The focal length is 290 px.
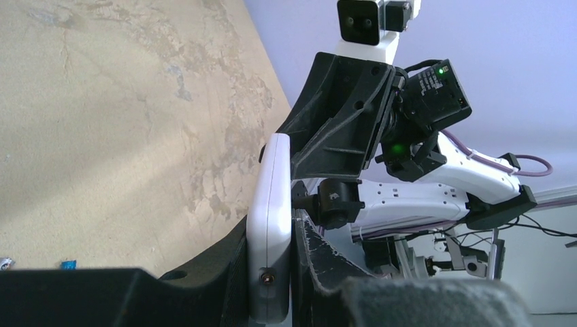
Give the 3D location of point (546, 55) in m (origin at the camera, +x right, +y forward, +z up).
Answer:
(0.522, 0.597, 0.228)

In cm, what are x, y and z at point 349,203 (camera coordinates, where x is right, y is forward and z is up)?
(9.8, 51.2, -6.5)

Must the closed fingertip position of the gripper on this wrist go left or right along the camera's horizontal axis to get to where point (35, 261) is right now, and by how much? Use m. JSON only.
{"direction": "left", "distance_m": 0.202}

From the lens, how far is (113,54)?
0.35 meters

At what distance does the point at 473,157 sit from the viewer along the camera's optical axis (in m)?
0.44

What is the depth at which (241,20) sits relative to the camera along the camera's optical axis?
2.165 ft

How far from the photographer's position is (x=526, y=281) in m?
2.12

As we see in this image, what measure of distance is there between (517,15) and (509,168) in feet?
1.14

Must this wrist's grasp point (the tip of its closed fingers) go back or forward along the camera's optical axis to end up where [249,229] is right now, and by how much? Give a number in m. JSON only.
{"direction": "back", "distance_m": 0.043}

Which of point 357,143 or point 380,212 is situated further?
point 380,212

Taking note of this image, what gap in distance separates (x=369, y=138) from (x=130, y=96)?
11.46 inches

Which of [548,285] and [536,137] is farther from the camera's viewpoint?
[548,285]

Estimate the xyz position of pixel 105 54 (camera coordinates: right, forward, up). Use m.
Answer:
(-0.221, 0.340, 0.131)

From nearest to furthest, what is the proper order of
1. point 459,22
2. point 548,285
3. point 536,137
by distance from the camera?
point 459,22
point 536,137
point 548,285

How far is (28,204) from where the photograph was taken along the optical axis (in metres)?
0.24

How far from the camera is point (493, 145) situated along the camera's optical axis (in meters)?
0.70

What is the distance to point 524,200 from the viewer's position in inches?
17.45

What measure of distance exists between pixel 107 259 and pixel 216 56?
1.277 feet

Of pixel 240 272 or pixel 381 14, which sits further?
pixel 381 14

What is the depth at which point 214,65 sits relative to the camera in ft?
1.72

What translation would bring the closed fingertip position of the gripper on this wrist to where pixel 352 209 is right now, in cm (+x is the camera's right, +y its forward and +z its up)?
(11.2, 36.0, -5.1)

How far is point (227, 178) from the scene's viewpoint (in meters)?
0.47

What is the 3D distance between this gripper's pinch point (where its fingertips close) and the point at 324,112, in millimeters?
139

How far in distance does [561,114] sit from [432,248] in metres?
0.96

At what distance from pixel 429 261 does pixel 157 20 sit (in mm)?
1461

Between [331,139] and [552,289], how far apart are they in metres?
2.74

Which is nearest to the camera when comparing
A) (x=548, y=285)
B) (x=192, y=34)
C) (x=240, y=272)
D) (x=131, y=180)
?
(x=240, y=272)
